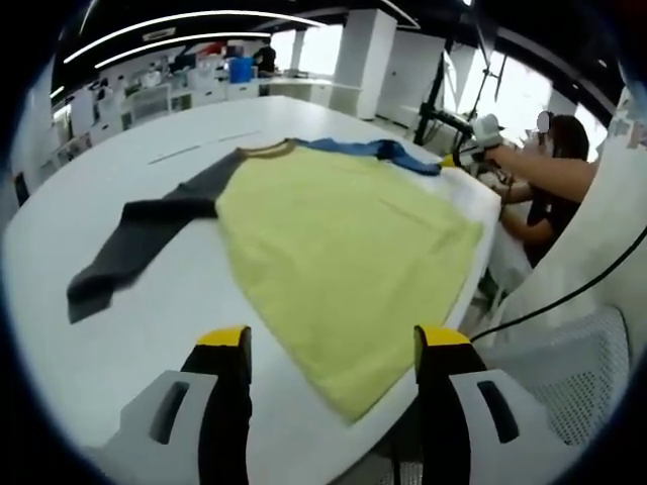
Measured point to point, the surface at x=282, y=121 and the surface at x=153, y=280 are 0.580 metres apart.
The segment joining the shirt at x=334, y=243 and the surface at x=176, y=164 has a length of 0.356 metres.
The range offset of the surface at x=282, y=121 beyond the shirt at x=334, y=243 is 0.336 metres.
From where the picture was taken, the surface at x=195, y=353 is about 0.074 metres away.
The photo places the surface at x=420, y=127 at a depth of 0.774 metres.
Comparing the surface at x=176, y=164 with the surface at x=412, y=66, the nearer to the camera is the surface at x=176, y=164.
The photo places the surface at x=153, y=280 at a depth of 0.163 metres.
